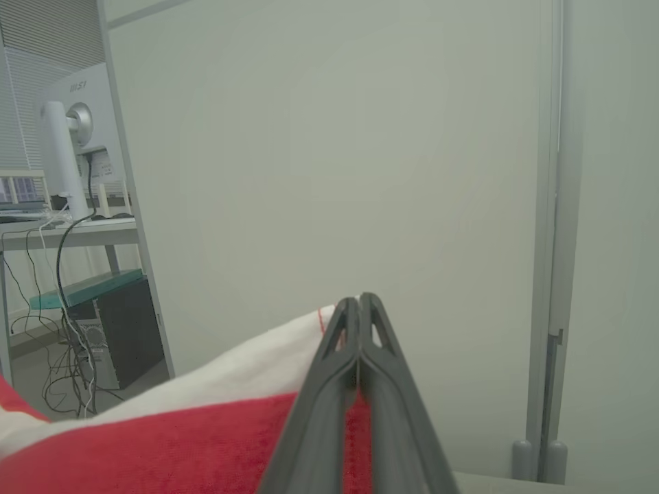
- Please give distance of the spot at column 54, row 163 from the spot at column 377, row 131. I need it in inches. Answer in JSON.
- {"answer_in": 45.4}
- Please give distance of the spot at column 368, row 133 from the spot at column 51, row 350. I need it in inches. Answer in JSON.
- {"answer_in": 96.8}
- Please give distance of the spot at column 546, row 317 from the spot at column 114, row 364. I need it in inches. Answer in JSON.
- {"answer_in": 66.9}
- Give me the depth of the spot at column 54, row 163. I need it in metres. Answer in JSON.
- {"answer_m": 1.213}
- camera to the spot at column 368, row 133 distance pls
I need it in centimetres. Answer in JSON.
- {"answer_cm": 67.5}
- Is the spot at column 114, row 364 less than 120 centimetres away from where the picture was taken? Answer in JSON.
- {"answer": false}
